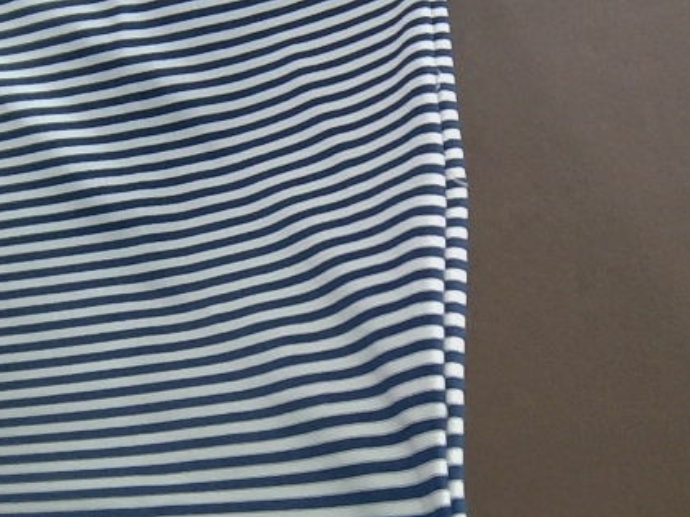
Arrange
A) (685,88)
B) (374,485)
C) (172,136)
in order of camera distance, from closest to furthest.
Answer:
(374,485), (685,88), (172,136)

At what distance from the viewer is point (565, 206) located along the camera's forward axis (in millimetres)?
233

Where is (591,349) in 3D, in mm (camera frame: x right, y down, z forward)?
(76, 28, 229)

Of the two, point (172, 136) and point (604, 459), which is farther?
point (172, 136)

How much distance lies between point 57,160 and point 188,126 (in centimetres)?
4.5

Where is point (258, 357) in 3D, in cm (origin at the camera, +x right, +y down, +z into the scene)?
(-2.5, 2.9, 22.5)

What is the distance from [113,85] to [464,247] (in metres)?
0.133

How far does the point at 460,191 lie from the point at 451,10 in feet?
0.209

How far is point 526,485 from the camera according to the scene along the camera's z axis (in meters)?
0.231

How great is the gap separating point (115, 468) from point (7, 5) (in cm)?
17.1

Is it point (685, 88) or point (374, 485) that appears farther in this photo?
point (685, 88)

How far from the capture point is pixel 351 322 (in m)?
0.218

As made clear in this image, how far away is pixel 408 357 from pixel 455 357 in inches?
0.51

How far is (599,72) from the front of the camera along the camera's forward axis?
232 mm

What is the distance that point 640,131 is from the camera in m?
0.229

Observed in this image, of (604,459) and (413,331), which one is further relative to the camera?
(604,459)

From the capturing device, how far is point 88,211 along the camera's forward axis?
253 mm

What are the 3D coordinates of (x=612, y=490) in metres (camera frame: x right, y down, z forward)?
(0.082, 0.071, 0.225)

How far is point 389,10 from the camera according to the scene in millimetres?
248

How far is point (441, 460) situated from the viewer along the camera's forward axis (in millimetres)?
188

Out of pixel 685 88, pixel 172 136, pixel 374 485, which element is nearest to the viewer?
pixel 374 485

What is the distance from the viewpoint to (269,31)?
25.8 cm

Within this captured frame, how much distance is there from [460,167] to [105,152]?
0.119m
